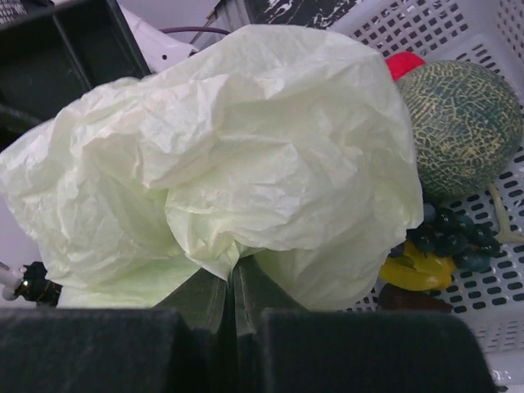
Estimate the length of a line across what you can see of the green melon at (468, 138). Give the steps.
Actual span ~ 10.5 cm
Endpoints: (450, 62), (481, 189)
Apparent span = sqrt((481 - 450)**2 + (189 - 62)**2) = 131 px
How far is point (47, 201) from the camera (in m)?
0.120
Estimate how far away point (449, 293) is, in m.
0.332
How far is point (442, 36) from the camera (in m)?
0.376
